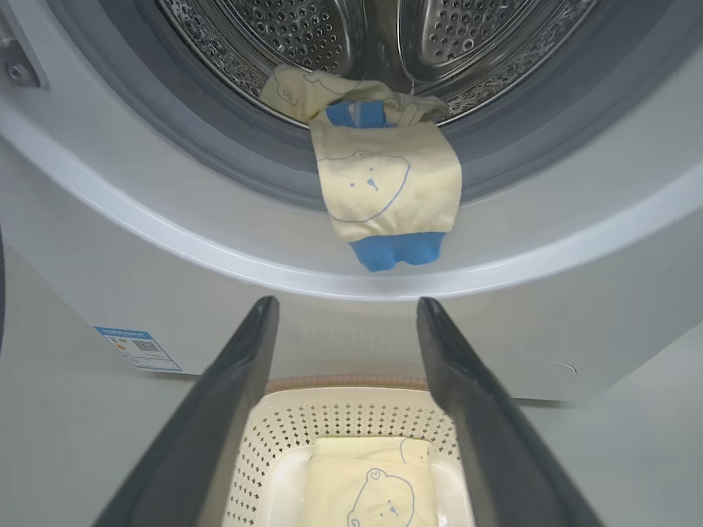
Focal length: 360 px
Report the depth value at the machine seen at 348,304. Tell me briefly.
30 centimetres.
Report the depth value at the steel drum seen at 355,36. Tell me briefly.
46 centimetres.
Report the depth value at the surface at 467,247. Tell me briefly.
27 centimetres.
